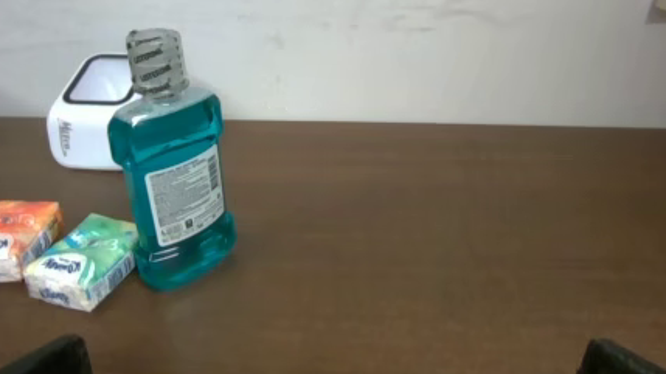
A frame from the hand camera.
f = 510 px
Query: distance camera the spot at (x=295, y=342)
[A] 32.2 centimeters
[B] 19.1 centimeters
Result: [A] 32.2 centimeters
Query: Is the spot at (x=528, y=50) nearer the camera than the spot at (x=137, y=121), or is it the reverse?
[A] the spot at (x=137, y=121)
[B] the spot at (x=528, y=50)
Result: [A] the spot at (x=137, y=121)
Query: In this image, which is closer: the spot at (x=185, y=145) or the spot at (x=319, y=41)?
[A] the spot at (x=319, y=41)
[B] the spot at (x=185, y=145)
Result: [B] the spot at (x=185, y=145)
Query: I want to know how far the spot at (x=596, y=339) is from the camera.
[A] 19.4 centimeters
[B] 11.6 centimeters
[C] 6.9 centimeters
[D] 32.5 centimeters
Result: [D] 32.5 centimeters
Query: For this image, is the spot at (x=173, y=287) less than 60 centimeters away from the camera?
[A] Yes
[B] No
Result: [A] Yes
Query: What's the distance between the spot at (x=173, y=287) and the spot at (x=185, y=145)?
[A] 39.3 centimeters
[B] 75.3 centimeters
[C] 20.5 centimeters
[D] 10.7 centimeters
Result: [D] 10.7 centimeters
